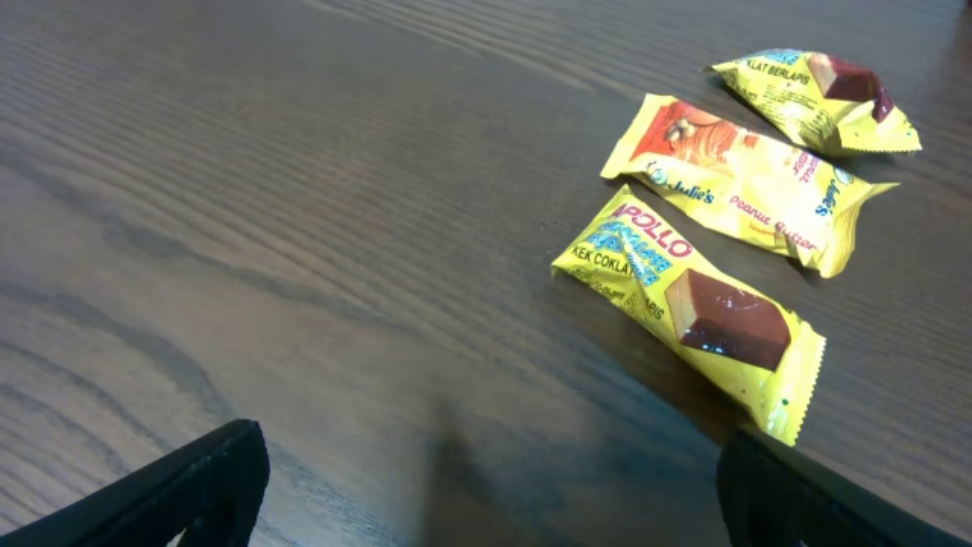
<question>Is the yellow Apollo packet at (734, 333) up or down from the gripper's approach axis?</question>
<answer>Down.</answer>
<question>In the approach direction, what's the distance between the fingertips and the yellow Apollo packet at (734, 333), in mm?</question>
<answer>84 millimeters.</answer>
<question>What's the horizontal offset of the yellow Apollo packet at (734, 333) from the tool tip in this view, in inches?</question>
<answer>3.6 inches to the right.</answer>
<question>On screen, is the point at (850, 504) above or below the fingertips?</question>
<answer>Below.</answer>
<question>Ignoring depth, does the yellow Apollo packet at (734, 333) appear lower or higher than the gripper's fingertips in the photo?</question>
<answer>Higher.</answer>
